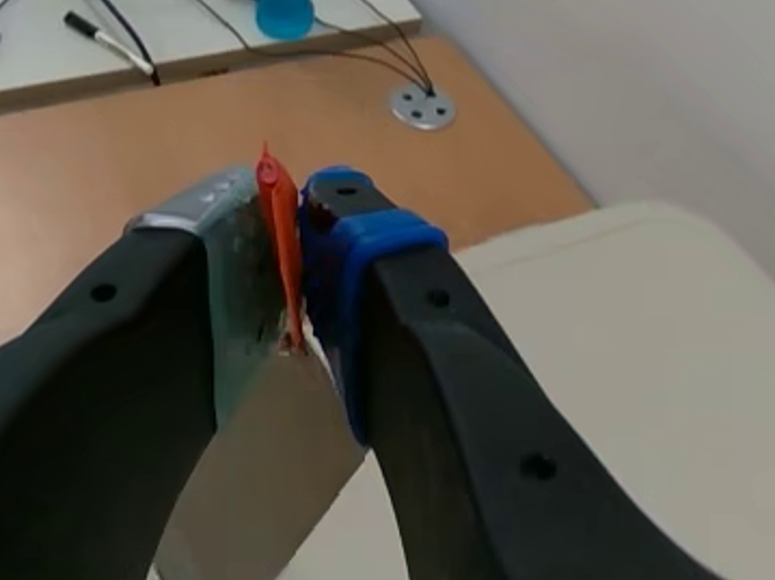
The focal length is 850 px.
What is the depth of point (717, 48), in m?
0.691
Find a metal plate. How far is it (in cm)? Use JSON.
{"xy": [415, 108], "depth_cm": 93.5}
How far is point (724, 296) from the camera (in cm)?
51.5
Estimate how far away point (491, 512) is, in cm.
6.0
